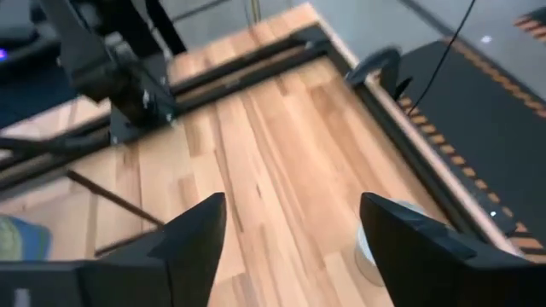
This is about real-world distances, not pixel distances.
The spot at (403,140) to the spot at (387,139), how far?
0.02 metres
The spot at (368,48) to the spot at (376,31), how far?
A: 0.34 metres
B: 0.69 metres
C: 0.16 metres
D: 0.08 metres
C
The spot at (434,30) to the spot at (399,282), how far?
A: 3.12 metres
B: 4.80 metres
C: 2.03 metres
C
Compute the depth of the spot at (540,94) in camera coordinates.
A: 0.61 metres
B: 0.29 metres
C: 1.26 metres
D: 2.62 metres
C
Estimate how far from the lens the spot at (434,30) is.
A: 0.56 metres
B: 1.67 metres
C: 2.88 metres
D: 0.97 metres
B
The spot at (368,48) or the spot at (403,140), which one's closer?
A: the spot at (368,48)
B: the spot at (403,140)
B
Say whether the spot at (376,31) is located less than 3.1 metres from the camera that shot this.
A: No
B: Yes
B
